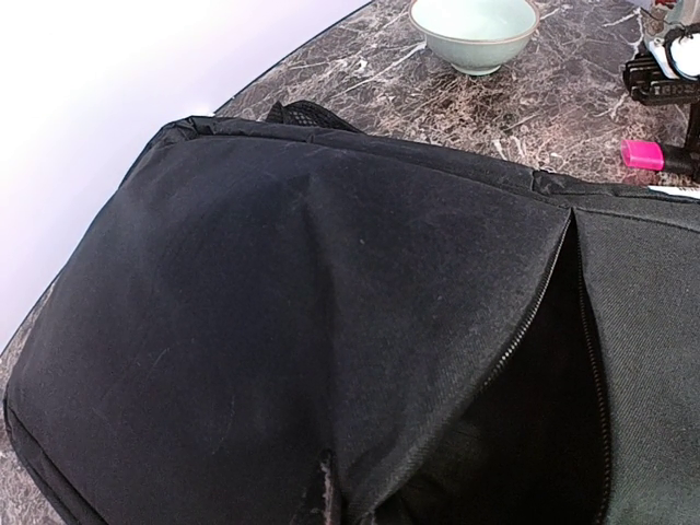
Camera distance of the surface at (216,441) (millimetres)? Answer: About 138 mm
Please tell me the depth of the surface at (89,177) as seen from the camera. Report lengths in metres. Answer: About 0.360 m
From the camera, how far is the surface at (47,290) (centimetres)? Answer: About 38.4 cm
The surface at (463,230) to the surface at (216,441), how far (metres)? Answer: About 0.131 m
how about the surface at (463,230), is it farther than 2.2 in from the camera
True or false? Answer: True
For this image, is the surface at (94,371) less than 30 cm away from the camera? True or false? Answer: True
